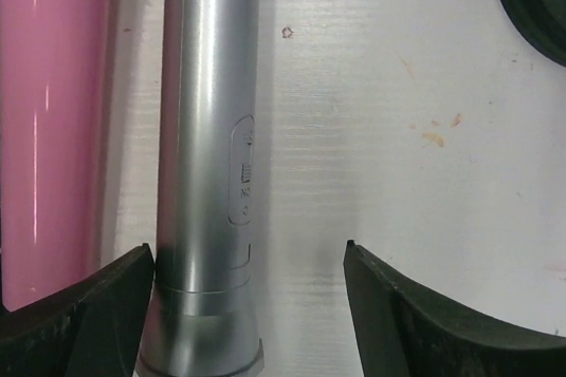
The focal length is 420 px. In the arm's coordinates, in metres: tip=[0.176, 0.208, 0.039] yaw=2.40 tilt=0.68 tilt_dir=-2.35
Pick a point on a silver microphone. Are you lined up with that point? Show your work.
Silver microphone: at (206, 156)
Where the gripper would land if lowered vertically: (248, 254)
Offset right in the image ≈ -0.013 m
Offset up in the image ≈ 0.036 m
Image right, in the arm's axes = (cos(yaw), sin(yaw)) = (cos(2.40), sin(2.40)) = (-0.737, 0.675)
Image up, in the arm's axes = (-sin(yaw), cos(yaw)) = (-0.675, -0.737)
Move = offset right * image right + offset up * image up = -0.013 * (-0.737, 0.675) + 0.036 * (-0.675, -0.737) = (-0.015, -0.035) m
Goal = tip + move = (0.176, 0.208) + (-0.015, -0.035) = (0.161, 0.173) m
Distance to move = sqrt((-0.015)^2 + (-0.035)^2) = 0.038 m
Lined up (within 0.02 m)? 0.038 >= 0.02, so no
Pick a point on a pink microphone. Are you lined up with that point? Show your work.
Pink microphone: at (47, 124)
Where the gripper would land if lowered vertically: (248, 254)
Offset right in the image ≈ -0.067 m
Offset up in the image ≈ 0.048 m
Image right, in the arm's axes = (cos(yaw), sin(yaw)) = (cos(2.40), sin(2.40)) = (-0.737, 0.675)
Image up, in the arm's axes = (-sin(yaw), cos(yaw)) = (-0.675, -0.737)
Move = offset right * image right + offset up * image up = -0.067 * (-0.737, 0.675) + 0.048 * (-0.675, -0.737) = (0.017, -0.081) m
Goal = tip + move = (0.176, 0.208) + (0.017, -0.081) = (0.193, 0.127) m
Distance to move = sqrt(0.017^2 + (-0.081)^2) = 0.083 m
Lined up (within 0.02 m)? 0.083 >= 0.02, so no
